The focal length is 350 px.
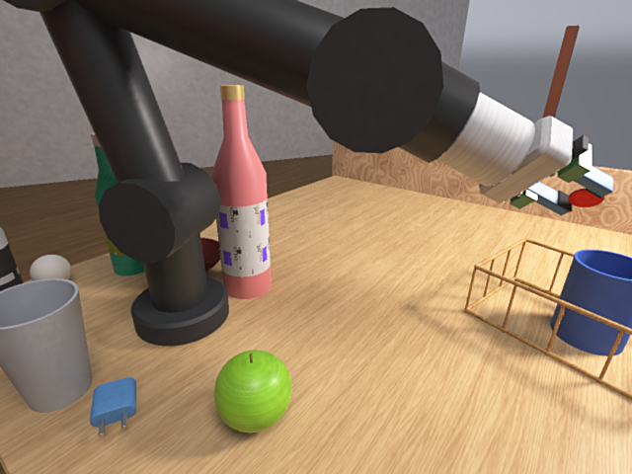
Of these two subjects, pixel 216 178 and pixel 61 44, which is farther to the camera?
pixel 216 178

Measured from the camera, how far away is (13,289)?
0.358 meters

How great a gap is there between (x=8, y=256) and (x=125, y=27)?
34.7 cm

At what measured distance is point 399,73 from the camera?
24.2cm

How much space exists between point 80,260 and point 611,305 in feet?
7.229

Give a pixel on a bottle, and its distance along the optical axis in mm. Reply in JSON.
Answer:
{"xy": [241, 204], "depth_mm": 481}

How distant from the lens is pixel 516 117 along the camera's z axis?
0.927ft

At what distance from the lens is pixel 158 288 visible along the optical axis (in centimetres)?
44.1

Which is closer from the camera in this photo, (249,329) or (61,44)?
(61,44)

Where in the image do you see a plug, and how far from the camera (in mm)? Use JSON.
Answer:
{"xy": [114, 403], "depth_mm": 347}

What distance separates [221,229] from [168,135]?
0.149 metres

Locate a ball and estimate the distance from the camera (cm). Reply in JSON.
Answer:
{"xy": [50, 268], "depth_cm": 54.1}

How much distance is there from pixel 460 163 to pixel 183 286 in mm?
346

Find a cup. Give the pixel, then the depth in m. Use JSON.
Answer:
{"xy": [44, 343], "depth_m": 0.324}

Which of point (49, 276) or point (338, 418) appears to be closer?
point (338, 418)

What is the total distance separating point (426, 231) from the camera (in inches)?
31.11

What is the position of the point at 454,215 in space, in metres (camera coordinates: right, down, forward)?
(0.346, -0.053, 0.883)

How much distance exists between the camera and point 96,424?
1.113 ft

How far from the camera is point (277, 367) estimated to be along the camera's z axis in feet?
1.097

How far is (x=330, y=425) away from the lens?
0.349 meters

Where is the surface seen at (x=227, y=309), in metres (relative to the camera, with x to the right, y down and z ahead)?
(-0.124, 0.102, 0.497)
